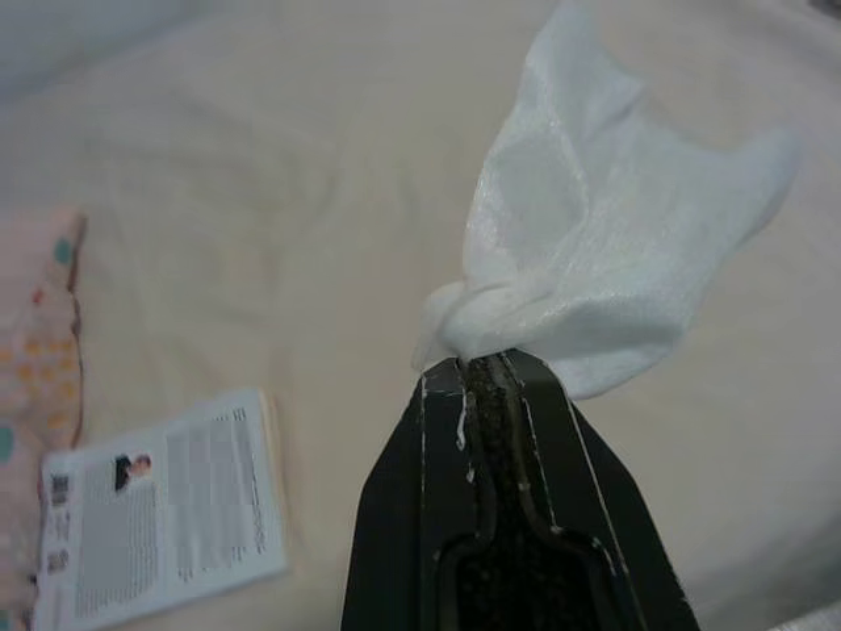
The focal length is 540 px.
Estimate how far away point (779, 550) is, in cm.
32.4
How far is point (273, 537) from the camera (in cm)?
37.9
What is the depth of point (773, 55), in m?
0.458
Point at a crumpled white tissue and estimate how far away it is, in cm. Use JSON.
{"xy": [616, 224], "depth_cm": 11.6}
